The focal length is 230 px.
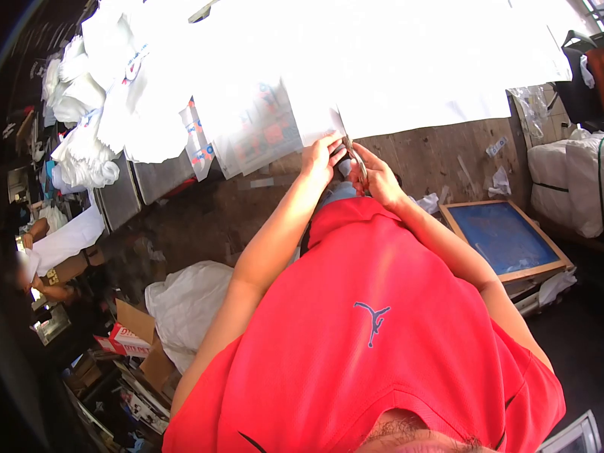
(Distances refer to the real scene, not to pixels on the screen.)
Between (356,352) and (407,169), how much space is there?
125.7 cm

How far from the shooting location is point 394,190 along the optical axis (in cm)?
39.0

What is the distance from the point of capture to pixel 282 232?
40.7 cm

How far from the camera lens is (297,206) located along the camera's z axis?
42.3cm

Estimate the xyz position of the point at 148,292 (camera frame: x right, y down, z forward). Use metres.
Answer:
(-0.902, 0.385, 1.106)

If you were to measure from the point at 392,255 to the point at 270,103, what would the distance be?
50.4 centimetres

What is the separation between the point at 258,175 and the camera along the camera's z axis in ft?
4.820

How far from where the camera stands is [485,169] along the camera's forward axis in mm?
1067

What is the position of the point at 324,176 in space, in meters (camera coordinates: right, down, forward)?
(0.043, -0.099, 0.450)

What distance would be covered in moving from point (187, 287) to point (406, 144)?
1.458 m

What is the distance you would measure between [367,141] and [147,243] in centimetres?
224.6

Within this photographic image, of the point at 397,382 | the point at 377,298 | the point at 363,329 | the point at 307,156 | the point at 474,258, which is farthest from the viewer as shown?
the point at 307,156

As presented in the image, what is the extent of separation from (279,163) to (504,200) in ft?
4.855

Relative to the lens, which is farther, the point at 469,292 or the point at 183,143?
the point at 183,143

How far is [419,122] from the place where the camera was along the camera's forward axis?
458 mm

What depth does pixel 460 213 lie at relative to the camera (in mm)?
1109

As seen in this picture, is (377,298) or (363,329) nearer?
(363,329)

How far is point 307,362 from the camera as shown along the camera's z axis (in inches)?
7.05

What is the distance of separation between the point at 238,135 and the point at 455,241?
0.612 metres

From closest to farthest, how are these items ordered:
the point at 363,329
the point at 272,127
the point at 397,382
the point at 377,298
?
1. the point at 397,382
2. the point at 363,329
3. the point at 377,298
4. the point at 272,127

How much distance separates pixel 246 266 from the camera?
38.4cm

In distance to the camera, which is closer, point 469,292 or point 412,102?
point 469,292

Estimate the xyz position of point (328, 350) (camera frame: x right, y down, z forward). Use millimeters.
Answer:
(21, 111, 186)
